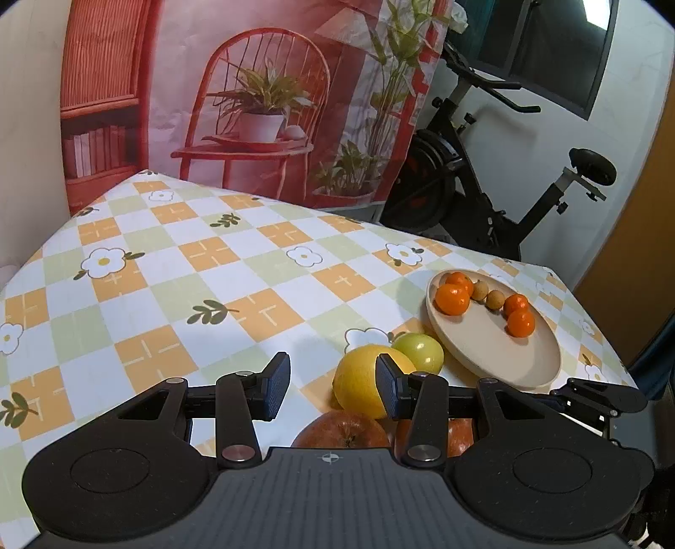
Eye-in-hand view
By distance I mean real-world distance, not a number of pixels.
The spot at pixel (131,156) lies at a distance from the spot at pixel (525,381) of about 832 mm.
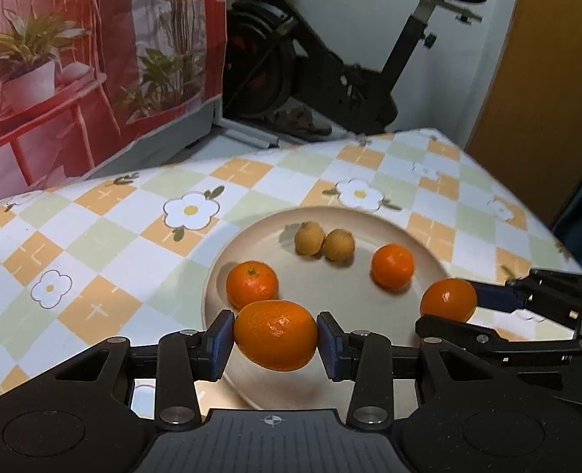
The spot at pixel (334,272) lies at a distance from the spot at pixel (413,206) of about 143 mm.
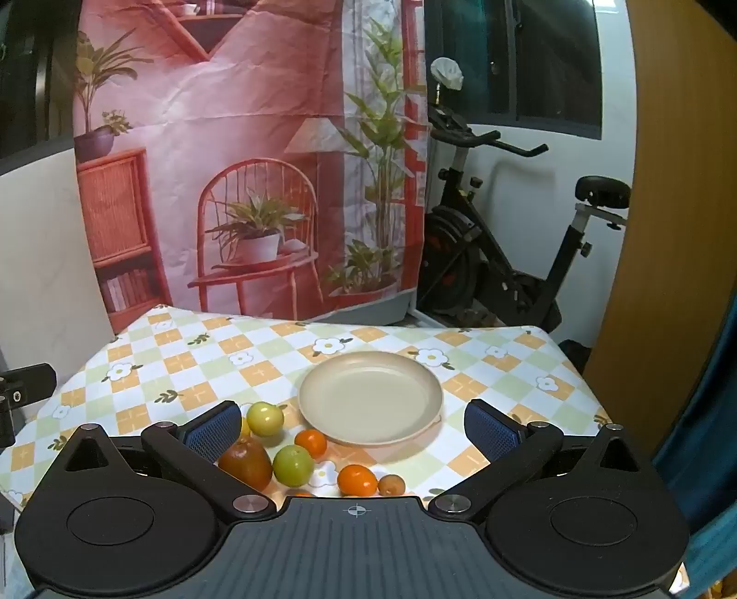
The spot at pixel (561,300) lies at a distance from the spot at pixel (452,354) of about 1058 mm.
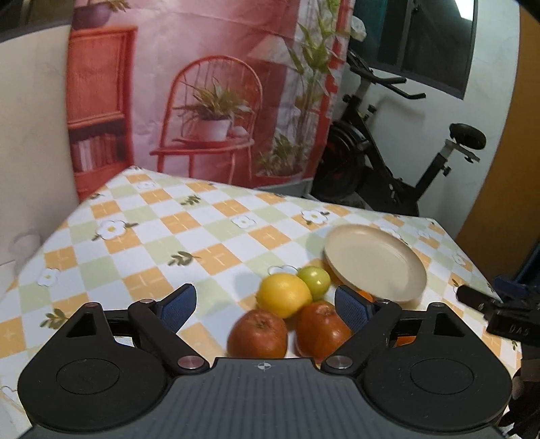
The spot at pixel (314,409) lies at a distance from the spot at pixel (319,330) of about 205 mm.
